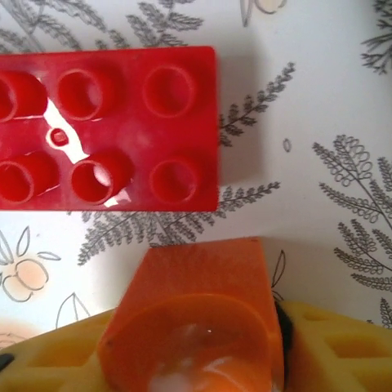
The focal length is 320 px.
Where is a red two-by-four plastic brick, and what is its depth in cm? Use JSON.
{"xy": [79, 131], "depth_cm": 6.2}
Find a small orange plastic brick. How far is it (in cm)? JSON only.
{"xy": [193, 307], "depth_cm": 6.5}
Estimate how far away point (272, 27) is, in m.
0.071
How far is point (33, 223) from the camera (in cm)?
9.1
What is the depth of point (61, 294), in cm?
9.8
